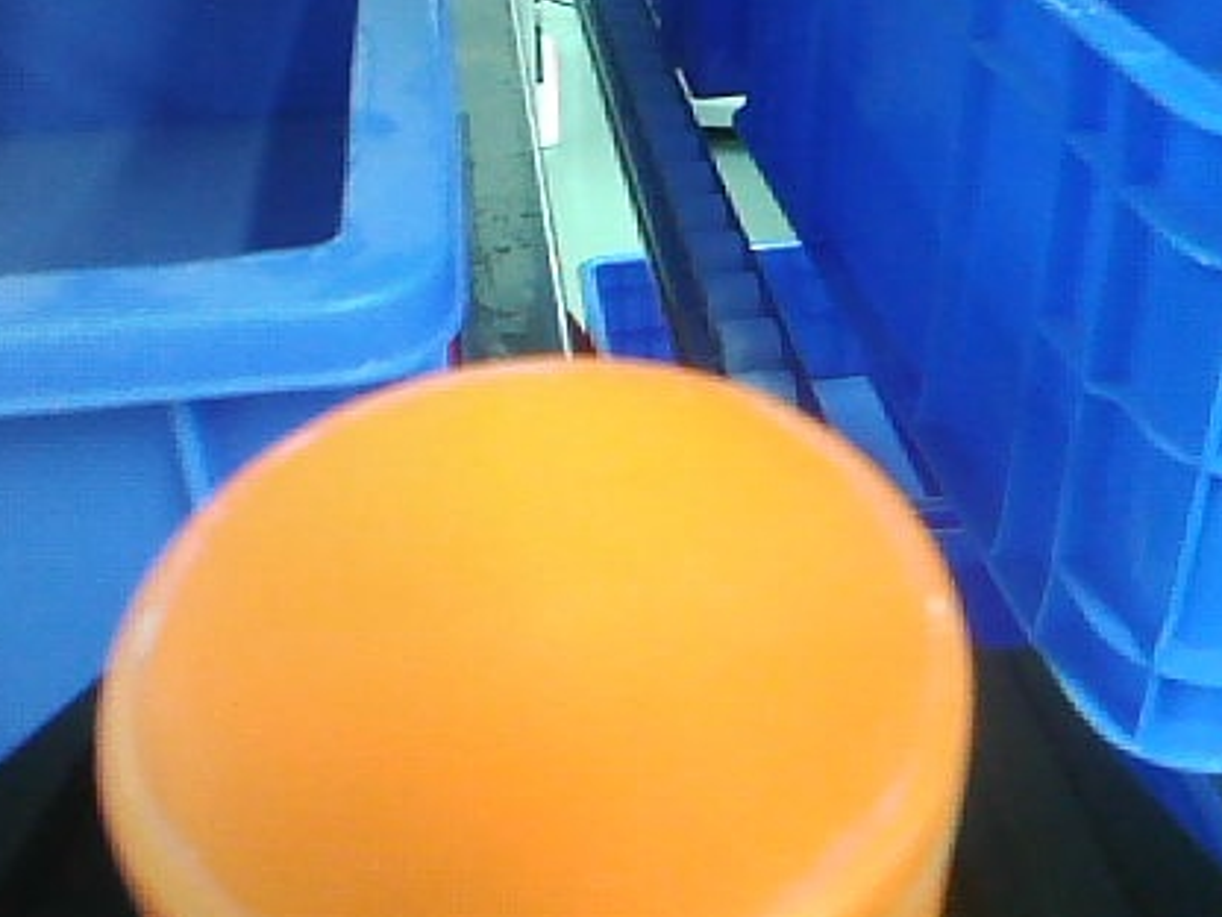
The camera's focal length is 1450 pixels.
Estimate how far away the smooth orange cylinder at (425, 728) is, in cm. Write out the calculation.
True span ≈ 4.6 cm
Edge pixels: (98, 728), (970, 728)
Apparent span = 970 - 98 = 872 px
Depth = focal length * true span / apparent span = 1450 * 4.6 / 872 = 7.6 cm
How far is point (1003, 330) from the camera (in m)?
0.358
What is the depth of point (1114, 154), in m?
0.281
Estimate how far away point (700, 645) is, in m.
0.078
